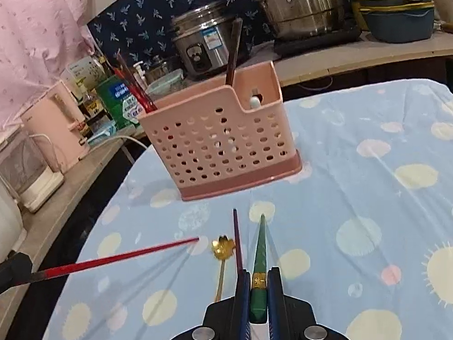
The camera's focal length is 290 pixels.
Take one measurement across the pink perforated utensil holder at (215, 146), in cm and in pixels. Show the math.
Real size ≈ 16.0 cm
Edges: (202, 81), (236, 190)
Size in the image = √((236 − 202)² + (190 − 81)²) = 114 px
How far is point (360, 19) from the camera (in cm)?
78.9
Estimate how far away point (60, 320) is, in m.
0.320
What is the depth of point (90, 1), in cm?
96.7
